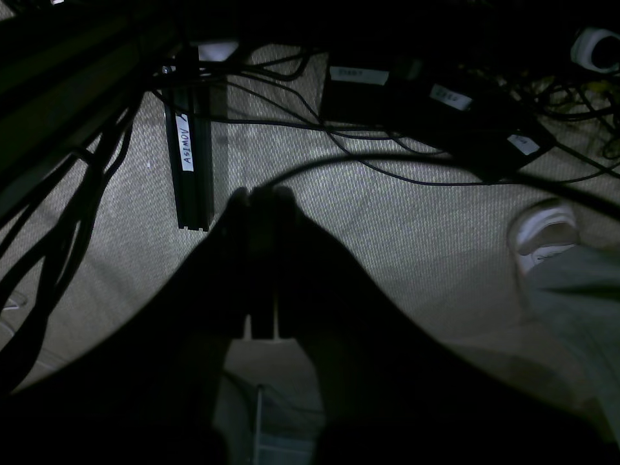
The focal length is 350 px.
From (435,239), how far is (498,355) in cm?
47.8

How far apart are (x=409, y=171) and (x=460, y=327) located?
0.480m

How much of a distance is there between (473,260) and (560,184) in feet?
0.700

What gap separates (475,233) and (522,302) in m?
0.262

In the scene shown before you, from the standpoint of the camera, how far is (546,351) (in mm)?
974

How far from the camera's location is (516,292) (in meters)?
0.832

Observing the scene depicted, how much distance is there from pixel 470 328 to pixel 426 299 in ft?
0.548

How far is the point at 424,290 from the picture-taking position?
831 millimetres

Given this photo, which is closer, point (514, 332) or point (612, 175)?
point (612, 175)

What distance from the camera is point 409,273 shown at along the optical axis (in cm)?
79.6

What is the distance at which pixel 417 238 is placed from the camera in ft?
2.420

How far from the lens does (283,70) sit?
539mm

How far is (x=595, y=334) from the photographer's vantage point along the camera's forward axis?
65.3 centimetres

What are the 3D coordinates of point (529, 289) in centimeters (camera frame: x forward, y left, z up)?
(73.7, -44.1, -11.4)

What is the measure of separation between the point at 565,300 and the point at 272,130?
0.630m

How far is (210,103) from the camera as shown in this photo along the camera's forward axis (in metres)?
0.570

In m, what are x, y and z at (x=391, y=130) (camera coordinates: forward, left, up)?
(0.551, -0.124, 0.157)

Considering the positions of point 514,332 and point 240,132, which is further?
point 514,332

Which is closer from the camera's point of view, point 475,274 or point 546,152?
point 546,152

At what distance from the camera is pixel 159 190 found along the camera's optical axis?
27.47 inches

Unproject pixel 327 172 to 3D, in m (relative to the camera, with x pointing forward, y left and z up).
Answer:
(0.648, -0.030, 0.110)
